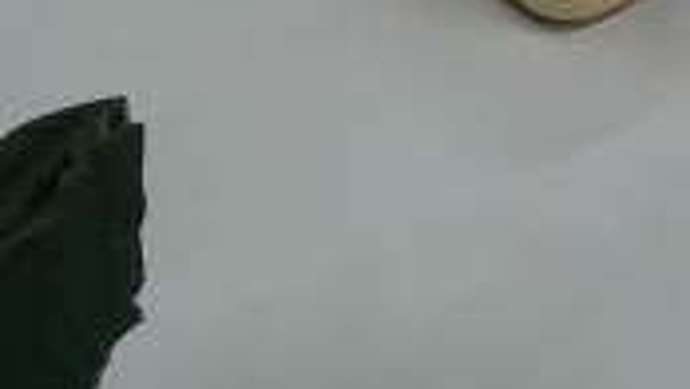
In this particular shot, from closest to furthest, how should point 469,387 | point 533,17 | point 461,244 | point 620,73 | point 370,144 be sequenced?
point 469,387
point 461,244
point 370,144
point 620,73
point 533,17

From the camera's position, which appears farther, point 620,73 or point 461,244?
point 620,73

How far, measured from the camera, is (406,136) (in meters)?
0.30

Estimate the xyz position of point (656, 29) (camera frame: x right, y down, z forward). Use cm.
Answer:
(12.9, -6.8, 34.4)

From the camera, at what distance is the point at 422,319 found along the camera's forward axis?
252mm

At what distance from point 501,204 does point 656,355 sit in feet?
0.22

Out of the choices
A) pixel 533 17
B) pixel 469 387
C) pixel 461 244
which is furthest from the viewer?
pixel 533 17

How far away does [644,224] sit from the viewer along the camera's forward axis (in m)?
0.28

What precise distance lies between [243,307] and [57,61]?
0.13 m

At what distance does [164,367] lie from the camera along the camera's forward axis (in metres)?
0.24

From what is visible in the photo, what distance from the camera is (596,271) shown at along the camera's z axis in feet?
0.87

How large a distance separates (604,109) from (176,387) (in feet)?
0.59

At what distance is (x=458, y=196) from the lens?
0.28 metres

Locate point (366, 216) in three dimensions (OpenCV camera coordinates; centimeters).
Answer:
(0.7, 0.7, 27.6)

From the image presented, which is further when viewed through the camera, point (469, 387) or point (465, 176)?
point (465, 176)

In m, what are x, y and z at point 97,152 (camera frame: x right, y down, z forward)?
(-0.025, -0.004, 0.090)

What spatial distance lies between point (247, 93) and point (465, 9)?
0.10 m

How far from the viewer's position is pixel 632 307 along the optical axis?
25.7cm

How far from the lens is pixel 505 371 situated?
24.2 centimetres

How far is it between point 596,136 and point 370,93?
0.272 ft

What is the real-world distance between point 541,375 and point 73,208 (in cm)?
18.4

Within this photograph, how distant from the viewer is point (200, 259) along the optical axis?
0.864 feet

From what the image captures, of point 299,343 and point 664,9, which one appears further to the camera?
point 664,9
